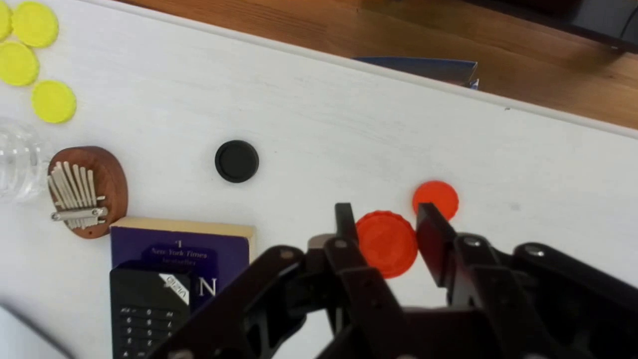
Query: quick one: does the black disc move right or left to get to the orange circle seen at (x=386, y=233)?
Result: right
Query: Does moving the orange circle to where the black disc is mean moving it farther from the camera or closer to the camera?
Result: farther
Query: Is the 6.2 centimetres opening of the gripper wide enough for the black disc? (yes/no)
Result: yes
Query: The orange circle remains still. In the picture, must the black disc travel down or up to get to it?
Result: down
